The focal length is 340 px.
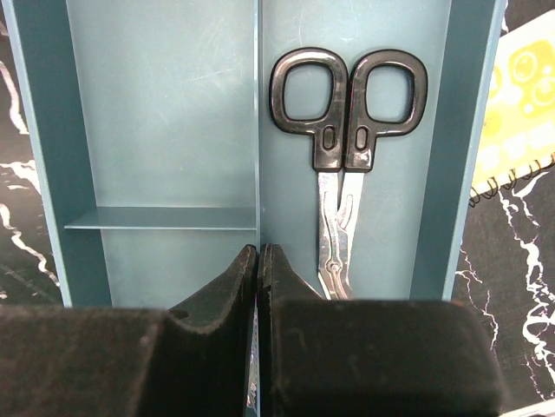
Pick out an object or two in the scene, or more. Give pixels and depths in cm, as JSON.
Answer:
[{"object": "scissors", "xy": [332, 143], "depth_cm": 13.8}, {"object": "tray", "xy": [156, 113], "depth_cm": 13.8}]

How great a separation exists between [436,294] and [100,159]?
150 millimetres

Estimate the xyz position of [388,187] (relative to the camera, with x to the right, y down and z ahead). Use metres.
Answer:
(0.048, -0.011, 0.147)

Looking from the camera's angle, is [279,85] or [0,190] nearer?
[279,85]

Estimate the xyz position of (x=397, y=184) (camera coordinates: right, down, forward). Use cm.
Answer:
(5.1, -1.2, 14.6)

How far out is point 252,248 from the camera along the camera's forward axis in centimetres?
13.3

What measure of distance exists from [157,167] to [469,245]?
0.678 feet

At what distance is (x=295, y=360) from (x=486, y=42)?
12.5cm

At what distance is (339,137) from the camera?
137 mm

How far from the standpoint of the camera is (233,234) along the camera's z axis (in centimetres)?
16.0

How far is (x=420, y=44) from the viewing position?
0.131 meters

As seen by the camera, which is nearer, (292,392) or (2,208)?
(292,392)

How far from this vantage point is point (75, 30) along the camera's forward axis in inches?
4.94

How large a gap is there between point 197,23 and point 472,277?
9.19 inches

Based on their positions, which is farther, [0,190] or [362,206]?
[0,190]

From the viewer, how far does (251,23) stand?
0.426 ft

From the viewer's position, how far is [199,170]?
0.146 meters

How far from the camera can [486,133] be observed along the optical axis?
0.197m
